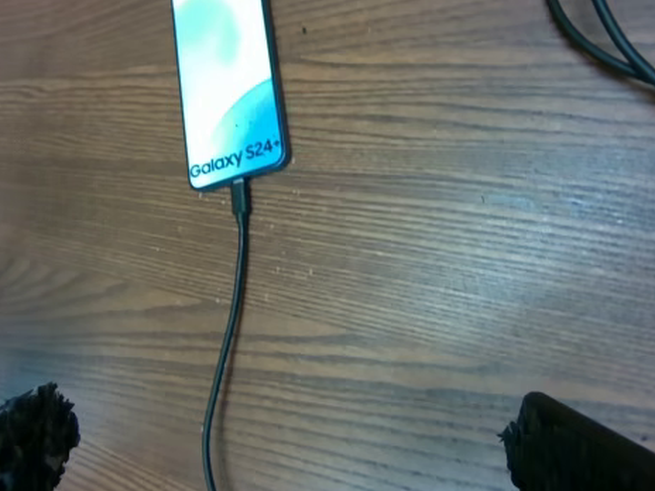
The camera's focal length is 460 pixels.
Tell me whether the point at (374, 35) is closer to the camera than the point at (643, 409).
Answer:
No
i need the depth for the point at (154, 399)
(in mm) Number only.
Answer:
310
What's the camera-distance offset of the point at (291, 433) beyond the point at (549, 113) (mm)? Number only.
Answer:
38
For this photo, is the point at (363, 236) or the point at (106, 329) closer to the camera?
Answer:
point at (363, 236)
Estimate, in the real 3D scene, the distance from the point at (374, 35) to the point at (363, 236). (in mm) Number only.
Answer:
118
What's the as-the-crow-flies distance from the point at (291, 433) to the point at (154, 399) (mm)? Number only.
Answer:
108
Tell me the distance between the point at (643, 409) and the point at (549, 113). (in mm) Number only.
Answer:
140
